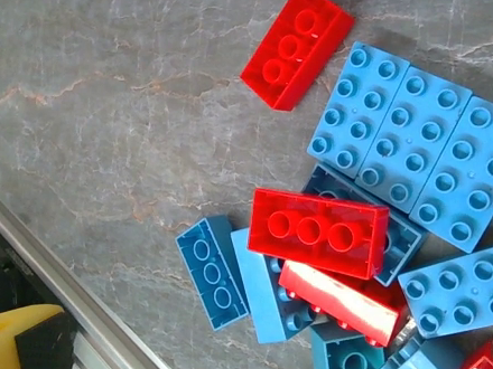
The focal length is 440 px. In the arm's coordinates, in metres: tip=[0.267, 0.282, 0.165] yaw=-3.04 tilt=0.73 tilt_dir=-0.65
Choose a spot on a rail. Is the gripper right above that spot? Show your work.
Rail: pixel (85, 332)
Going straight down, the gripper lands at: (436, 241)
Gap right in the image: about -0.301 m
Gap up in the image: about -0.108 m
Image right, in the arm's axes = (cos(yaw), sin(yaw)) = (cos(-3.04), sin(-3.04)) = (-0.995, -0.101)
Image up, in the arm's axes = (-sin(yaw), cos(yaw)) = (0.101, -0.995)
Move = gap right * image right + gap up * image up = -0.301 * (-0.995, -0.101) + (-0.108) * (0.101, -0.995) = (0.289, 0.138) m
Target = tip + move = (0.267, 0.282) + (0.289, 0.138) = (0.556, 0.420) m
Distance to move = sqrt(0.289^2 + 0.138^2) = 0.320 m
Lined up (within 0.02 m)? 0.320 >= 0.02, so no
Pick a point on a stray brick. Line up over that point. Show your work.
Stray brick: pixel (296, 44)
Going straight down, the gripper lands at: (436, 241)
Gap right in the image: about -0.074 m
Gap up in the image: about 0.103 m
Image right, in the arm's axes = (cos(yaw), sin(yaw)) = (cos(-3.04), sin(-3.04)) = (-0.995, -0.101)
Image up, in the arm's axes = (-sin(yaw), cos(yaw)) = (0.101, -0.995)
Move = gap right * image right + gap up * image up = -0.074 * (-0.995, -0.101) + 0.103 * (0.101, -0.995) = (0.084, -0.095) m
Target = tip + move = (0.267, 0.282) + (0.084, -0.095) = (0.351, 0.187) m
Distance to move = sqrt(0.084^2 + (-0.095)^2) = 0.127 m
Lined up already (within 0.02 m)? 0.127 >= 0.02, so no
